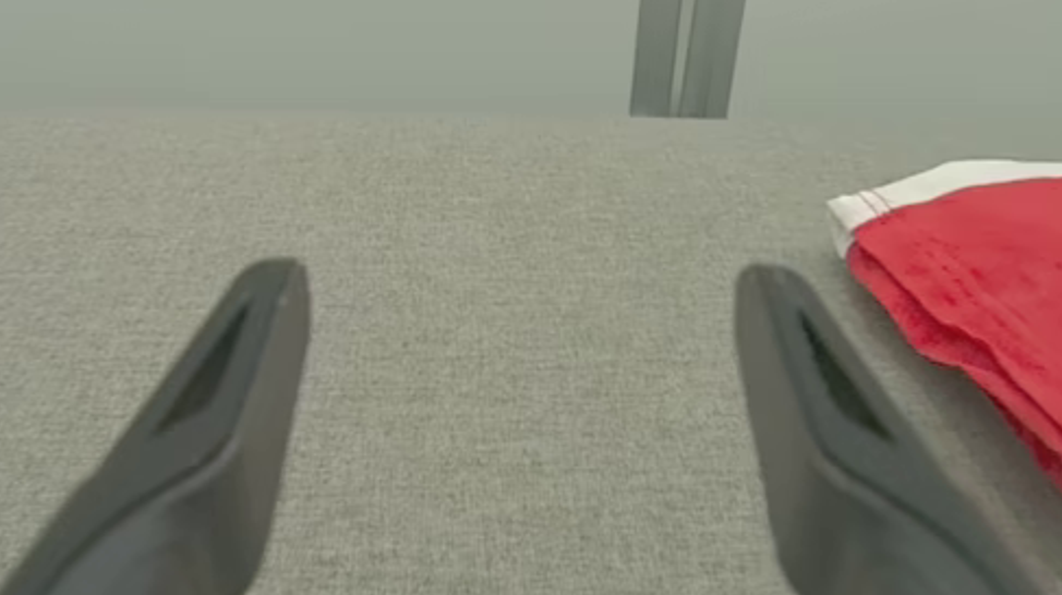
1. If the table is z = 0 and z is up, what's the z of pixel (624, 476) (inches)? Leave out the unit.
0.0
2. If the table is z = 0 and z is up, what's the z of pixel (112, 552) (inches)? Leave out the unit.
6.0
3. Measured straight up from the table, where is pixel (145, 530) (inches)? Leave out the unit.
6.0
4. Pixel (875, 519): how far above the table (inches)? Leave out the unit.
5.9
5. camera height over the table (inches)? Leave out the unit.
8.3
